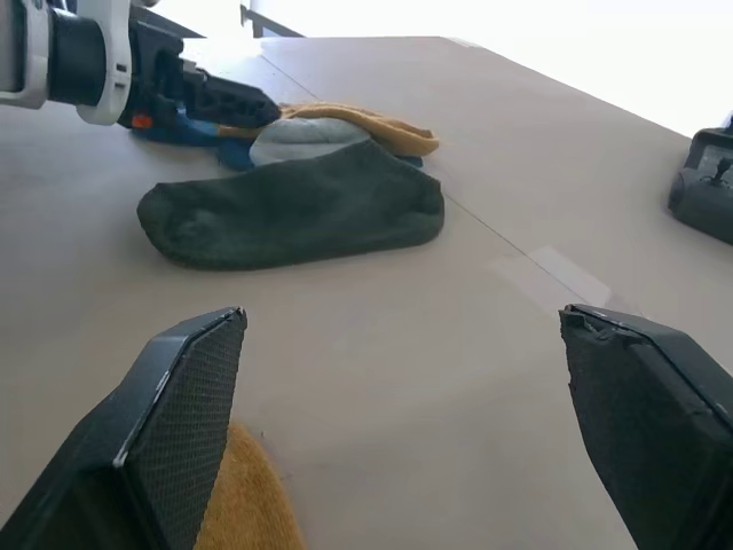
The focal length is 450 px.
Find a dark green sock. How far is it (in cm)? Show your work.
Pixel: (355, 199)
Endpoints: (145, 230), (439, 185)
Apparent span = √((439 − 145)² + (230 − 185)²) = 297 px
Physical span ≈ 18.2 cm
Depth = focal length × physical span ÷ apparent span = 450 × 18.2 ÷ 297 = 27.6 cm
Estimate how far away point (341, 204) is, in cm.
27.1
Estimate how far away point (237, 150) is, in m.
0.327
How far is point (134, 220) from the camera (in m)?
0.270
